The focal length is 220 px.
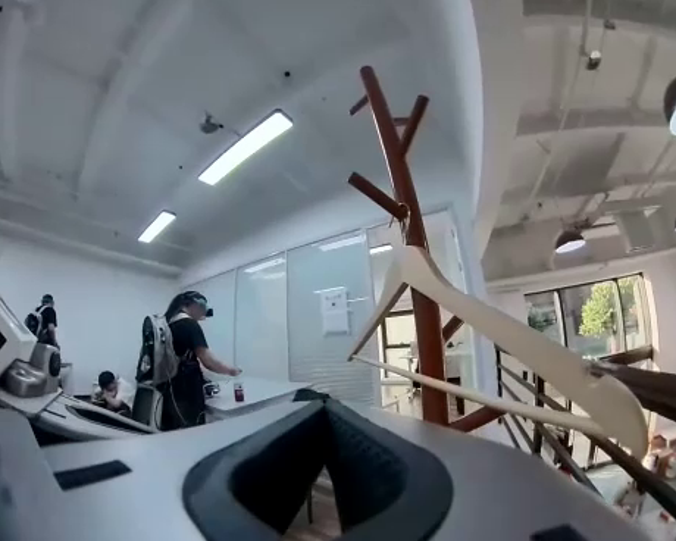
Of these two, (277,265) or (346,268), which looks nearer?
(346,268)

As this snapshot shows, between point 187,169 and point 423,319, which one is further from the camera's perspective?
point 187,169

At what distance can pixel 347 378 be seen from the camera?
2237 millimetres

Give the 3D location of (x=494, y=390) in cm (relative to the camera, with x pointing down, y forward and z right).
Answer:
(102.5, 158.8, 140.6)

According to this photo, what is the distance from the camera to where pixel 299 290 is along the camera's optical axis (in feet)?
9.187

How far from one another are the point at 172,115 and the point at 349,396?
152.69 inches

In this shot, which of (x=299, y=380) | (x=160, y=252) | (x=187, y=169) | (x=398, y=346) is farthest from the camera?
(x=398, y=346)

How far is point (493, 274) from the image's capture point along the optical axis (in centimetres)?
434.9

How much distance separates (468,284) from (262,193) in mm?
3090

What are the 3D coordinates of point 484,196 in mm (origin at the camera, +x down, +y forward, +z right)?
(-637, 1666, 1219)

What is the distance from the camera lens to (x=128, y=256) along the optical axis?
349.8 centimetres

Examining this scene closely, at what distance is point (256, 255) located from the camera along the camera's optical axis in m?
3.320

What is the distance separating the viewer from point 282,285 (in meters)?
2.942

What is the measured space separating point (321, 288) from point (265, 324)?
0.990 metres

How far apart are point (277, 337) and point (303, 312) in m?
0.529

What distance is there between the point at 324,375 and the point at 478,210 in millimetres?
2333

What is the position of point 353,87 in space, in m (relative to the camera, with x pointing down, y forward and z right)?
(-2.010, 2.105, 0.188)

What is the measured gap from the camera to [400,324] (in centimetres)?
553.1

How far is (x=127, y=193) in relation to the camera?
9.364ft

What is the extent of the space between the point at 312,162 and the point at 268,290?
186.4 cm

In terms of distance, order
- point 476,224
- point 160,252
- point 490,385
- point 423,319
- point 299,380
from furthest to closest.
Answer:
point 160,252
point 299,380
point 476,224
point 490,385
point 423,319

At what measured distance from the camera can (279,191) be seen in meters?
3.308

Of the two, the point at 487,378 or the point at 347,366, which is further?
the point at 347,366
